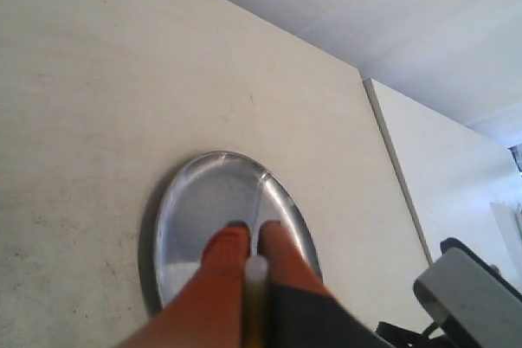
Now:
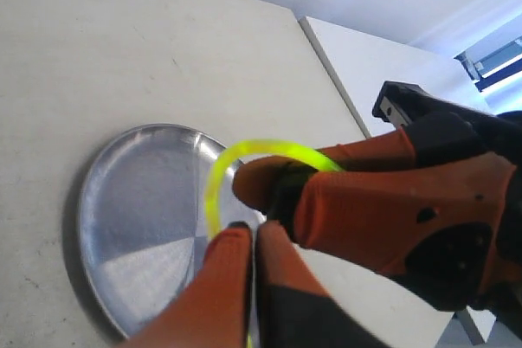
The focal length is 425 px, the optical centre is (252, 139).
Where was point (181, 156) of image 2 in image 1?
[243, 185]
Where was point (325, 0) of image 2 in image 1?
[391, 66]
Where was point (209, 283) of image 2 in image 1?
on the gripper
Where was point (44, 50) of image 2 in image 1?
[153, 69]
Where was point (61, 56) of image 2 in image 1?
[165, 77]
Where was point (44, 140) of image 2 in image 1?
[140, 147]
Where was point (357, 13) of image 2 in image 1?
[419, 84]
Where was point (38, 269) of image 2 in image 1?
[117, 258]
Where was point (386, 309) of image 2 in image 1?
out of view
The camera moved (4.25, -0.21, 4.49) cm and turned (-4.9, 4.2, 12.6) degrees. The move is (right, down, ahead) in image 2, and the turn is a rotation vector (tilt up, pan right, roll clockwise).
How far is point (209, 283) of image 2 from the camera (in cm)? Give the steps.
Match in image 1: it moves with the camera, so can't triangulate
Estimated depth ≈ 8.3 cm
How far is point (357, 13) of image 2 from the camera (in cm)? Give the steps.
Match in image 1: (419, 84)
Lens distortion: small
Without the rotation = (419, 84) rotated by (4.9, -4.2, -12.6) degrees = (367, 17)
Shift in x = 367 − 357 = 10 px
Pixels from centre = 367 − 252 = 115 px
Depth = (focal length × move right − pixels from centre × move ahead) ÷ shift = (425 × 4.25 − 115 × 4.49) ÷ 10 = (1806.25 − 516.35) ÷ 10 = 1289.9 ÷ 10 = 129.0 cm
